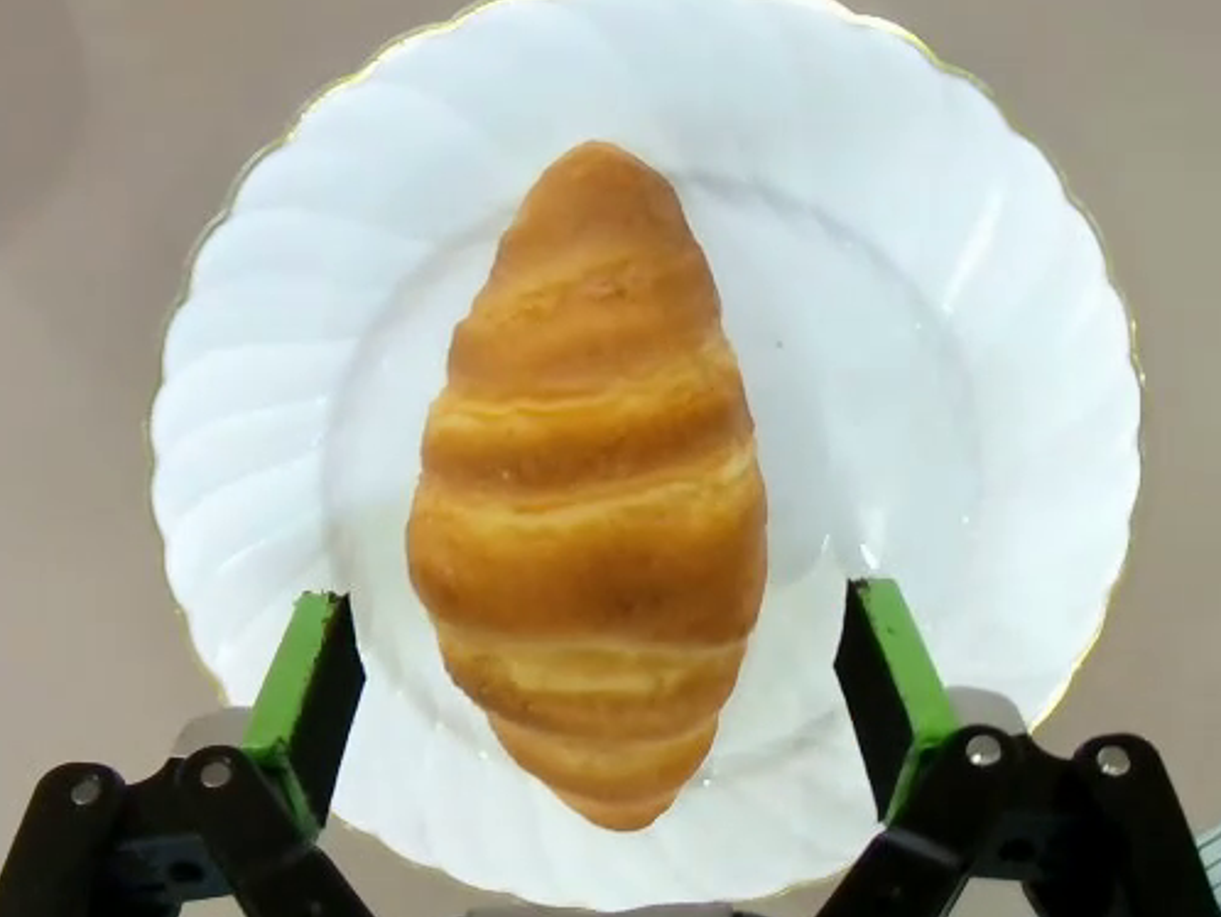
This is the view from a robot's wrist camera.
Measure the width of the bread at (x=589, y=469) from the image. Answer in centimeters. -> My estimate is 6.4 centimeters.
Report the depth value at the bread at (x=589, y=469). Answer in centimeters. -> Depth: 14.5 centimeters.
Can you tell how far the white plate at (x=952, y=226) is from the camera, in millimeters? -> 162 millimeters from the camera.
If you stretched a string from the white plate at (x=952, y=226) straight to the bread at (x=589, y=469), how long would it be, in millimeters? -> About 87 millimeters.
